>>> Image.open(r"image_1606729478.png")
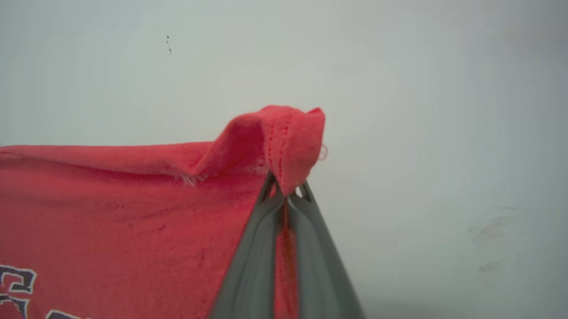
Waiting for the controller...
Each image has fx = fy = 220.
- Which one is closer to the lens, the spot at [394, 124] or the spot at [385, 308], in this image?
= spot at [394, 124]
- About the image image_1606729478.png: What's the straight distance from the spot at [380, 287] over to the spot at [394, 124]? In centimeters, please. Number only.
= 38.8
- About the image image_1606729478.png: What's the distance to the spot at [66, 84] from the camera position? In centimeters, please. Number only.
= 52.5
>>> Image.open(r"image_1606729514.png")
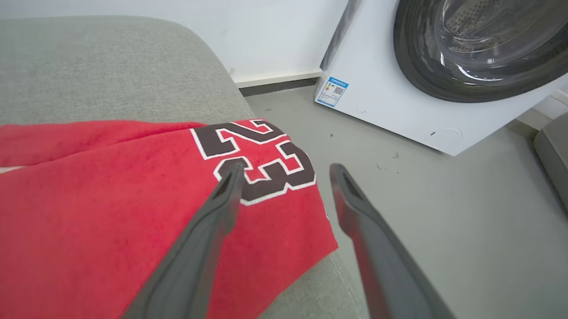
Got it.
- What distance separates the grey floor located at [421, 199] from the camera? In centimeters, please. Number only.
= 74.3
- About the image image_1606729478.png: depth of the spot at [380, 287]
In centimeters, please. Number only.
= 51.0
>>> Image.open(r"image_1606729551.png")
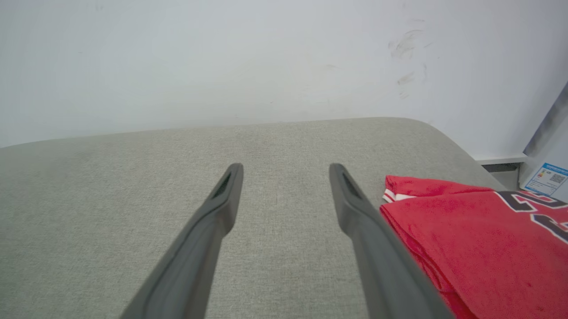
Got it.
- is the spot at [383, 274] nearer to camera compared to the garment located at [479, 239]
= yep
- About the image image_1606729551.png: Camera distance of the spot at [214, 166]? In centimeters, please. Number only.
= 33.5
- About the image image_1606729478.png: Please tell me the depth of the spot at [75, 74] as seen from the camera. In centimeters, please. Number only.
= 51.1
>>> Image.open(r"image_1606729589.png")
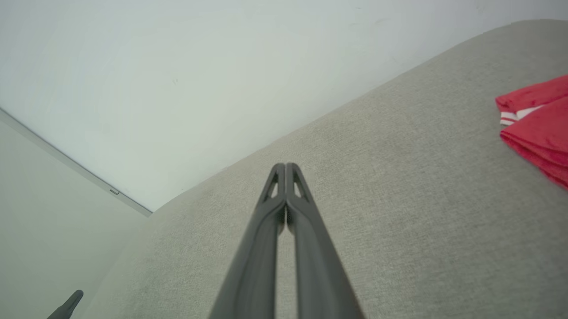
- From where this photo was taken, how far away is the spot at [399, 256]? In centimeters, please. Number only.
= 18.6
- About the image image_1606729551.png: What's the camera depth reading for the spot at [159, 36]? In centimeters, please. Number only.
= 52.1
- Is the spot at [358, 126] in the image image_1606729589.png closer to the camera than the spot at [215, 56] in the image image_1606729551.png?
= yep
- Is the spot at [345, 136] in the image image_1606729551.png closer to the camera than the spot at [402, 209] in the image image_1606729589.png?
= nope
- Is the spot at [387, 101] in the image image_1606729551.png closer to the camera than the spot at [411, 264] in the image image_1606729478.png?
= nope
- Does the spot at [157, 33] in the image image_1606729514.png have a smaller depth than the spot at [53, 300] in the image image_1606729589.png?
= yep
